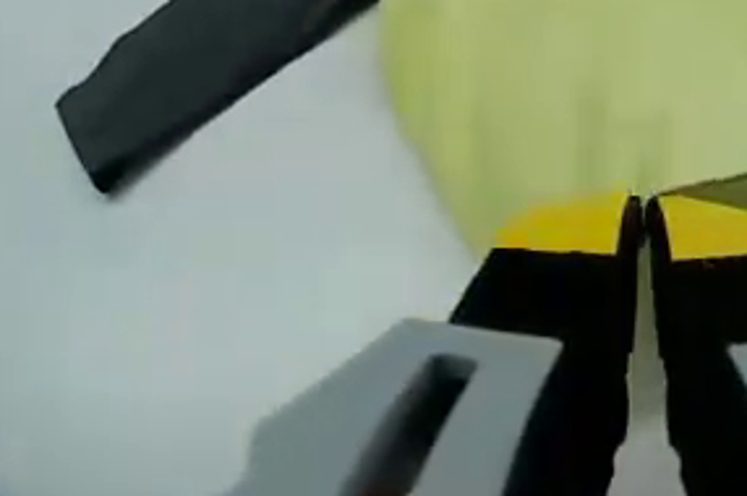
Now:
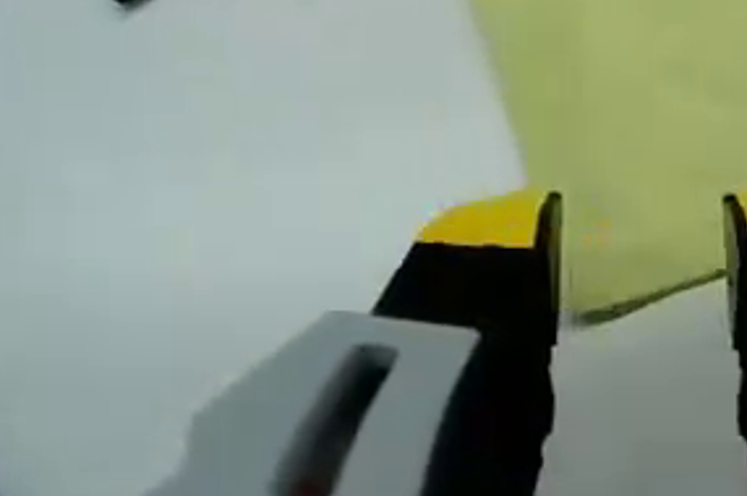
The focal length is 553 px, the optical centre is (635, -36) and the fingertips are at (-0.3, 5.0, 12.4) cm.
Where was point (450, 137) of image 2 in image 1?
[407, 259]
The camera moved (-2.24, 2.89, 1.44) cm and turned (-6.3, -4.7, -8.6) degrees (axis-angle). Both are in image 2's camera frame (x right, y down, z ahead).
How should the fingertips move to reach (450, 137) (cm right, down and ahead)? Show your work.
Same point in image 1: (407, 259)
Lens distortion: too large to triangulate
Estimated depth ~ 17.2 cm
Right of the camera ~ -6.2 cm
Down from the camera ~ 5.8 cm
Offset = (right, down, depth) - fingertips = (-6.2, 5.8, 17.2) - (-0.3, 5.0, 12.4) = (-5.9, 0.8, 4.8) cm
Would closing now pinch that exact spot? no
